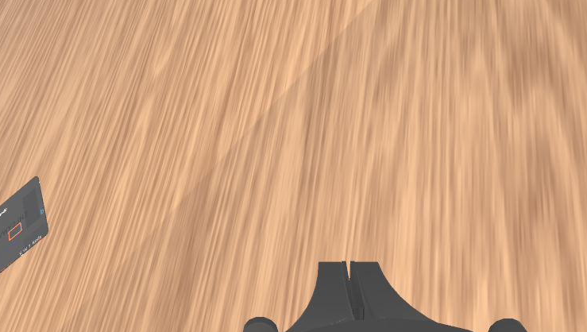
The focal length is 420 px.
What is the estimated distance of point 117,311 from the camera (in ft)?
0.72

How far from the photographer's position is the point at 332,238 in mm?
186

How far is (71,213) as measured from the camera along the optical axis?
266mm

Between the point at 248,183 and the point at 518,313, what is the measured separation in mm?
133

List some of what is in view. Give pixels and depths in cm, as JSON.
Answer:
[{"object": "card", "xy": [1, 239], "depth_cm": 28.4}]

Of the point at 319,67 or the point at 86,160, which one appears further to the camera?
the point at 86,160

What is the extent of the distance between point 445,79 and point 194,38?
0.17 m

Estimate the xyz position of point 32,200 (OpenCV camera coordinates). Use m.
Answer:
(-0.180, 0.024, 0.287)

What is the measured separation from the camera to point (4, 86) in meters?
0.37

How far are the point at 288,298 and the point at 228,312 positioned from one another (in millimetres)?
31

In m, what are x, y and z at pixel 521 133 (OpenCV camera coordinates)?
(0.094, -0.014, 0.171)

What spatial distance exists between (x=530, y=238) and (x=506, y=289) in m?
0.02

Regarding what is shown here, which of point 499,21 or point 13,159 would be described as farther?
point 13,159

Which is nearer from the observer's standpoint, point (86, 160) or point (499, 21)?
point (499, 21)

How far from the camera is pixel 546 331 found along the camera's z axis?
0.14 metres

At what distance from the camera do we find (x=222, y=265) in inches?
8.05

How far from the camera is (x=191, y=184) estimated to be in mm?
234

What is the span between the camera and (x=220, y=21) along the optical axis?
0.28m
